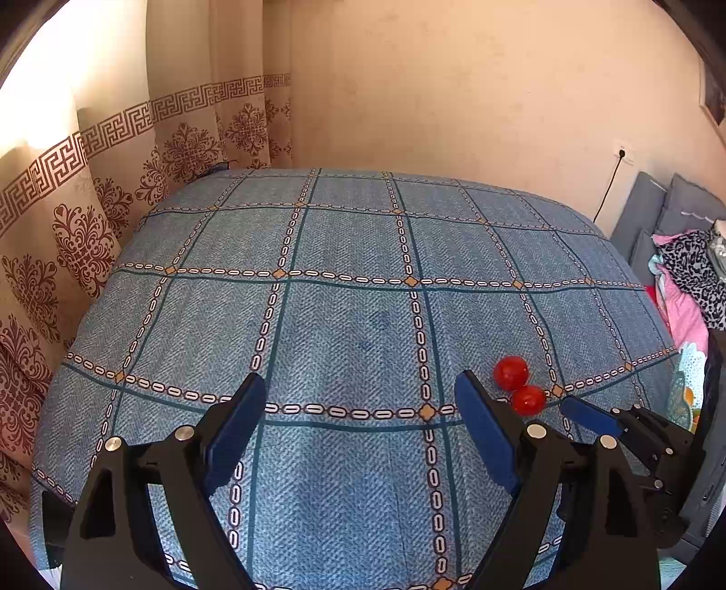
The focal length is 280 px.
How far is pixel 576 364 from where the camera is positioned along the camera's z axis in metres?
0.210

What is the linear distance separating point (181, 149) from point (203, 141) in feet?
0.160

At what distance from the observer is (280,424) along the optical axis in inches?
6.63

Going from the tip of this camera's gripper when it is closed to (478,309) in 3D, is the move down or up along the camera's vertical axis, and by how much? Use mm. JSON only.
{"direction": "up", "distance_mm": 25}

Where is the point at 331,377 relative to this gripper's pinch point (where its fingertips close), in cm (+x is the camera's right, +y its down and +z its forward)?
(-2.1, 2.0, 6.2)

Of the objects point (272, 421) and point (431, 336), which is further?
point (431, 336)

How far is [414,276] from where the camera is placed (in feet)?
0.901

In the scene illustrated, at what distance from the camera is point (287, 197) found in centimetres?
36.1

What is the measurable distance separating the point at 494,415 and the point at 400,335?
14.8 centimetres

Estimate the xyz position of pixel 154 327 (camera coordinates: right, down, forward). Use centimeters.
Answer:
(-18.8, 2.6, 20.5)

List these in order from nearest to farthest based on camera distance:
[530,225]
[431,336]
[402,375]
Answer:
1. [402,375]
2. [431,336]
3. [530,225]

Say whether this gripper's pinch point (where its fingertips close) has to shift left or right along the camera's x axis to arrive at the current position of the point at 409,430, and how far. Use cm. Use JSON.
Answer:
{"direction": "right", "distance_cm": 3.4}

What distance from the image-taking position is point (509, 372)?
7.24 inches

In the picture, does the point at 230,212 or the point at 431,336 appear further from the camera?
the point at 230,212

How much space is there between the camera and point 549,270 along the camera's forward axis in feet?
0.983

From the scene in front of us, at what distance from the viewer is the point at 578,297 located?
0.267 m

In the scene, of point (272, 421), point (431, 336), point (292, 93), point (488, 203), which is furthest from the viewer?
point (292, 93)

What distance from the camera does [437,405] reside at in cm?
18.7

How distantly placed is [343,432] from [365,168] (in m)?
1.058

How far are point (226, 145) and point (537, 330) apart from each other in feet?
2.452

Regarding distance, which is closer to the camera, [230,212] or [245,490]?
[245,490]

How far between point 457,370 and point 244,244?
24.8 centimetres

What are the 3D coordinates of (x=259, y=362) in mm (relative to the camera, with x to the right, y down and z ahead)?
(-75, 46, 194)

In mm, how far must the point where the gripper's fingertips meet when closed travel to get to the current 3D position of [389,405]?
71

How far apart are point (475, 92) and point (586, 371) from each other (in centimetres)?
103.2

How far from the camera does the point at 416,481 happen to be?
0.494 ft

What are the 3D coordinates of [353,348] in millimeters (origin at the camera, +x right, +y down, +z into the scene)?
(-5, 38, 216)
